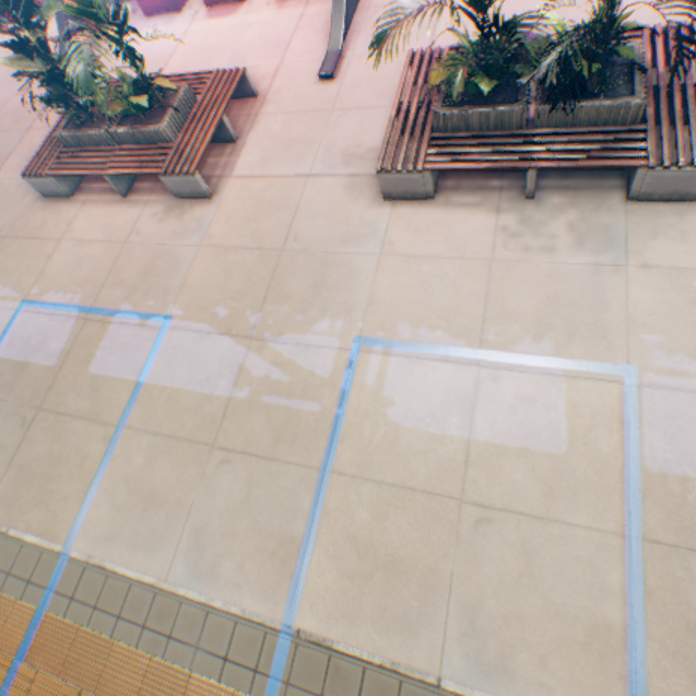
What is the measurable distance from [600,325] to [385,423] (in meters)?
2.66

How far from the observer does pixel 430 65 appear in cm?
755

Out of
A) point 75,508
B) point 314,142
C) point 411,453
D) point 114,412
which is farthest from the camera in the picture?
point 314,142

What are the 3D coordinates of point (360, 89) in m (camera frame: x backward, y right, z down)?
(-8.31, 0.20, -4.65)

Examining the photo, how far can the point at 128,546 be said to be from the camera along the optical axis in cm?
576

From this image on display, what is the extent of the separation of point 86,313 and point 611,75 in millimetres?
8226

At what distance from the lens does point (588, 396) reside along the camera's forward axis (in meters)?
5.20

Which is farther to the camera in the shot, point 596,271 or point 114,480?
point 114,480

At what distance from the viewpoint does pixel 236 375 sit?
639 centimetres

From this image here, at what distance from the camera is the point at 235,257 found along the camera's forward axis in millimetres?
7304

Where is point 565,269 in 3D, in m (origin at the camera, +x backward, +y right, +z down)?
(-5.87, 2.64, -0.97)

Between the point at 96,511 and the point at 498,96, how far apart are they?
24.3ft

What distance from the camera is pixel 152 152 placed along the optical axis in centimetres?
800

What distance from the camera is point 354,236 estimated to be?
6.90 meters

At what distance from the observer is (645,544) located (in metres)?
4.55

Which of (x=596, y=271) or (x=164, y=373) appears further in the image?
(x=164, y=373)

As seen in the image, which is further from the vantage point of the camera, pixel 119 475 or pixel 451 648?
pixel 119 475

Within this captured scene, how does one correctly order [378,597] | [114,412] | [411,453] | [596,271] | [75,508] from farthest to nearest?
[114,412] > [75,508] > [596,271] > [411,453] > [378,597]

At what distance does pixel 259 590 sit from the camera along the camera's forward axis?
520 centimetres

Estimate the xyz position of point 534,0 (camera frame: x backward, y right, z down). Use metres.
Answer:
(-8.17, 3.29, -6.16)

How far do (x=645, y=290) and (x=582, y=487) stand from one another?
7.82 feet

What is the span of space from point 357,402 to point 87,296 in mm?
5004

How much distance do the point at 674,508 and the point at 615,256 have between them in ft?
9.31
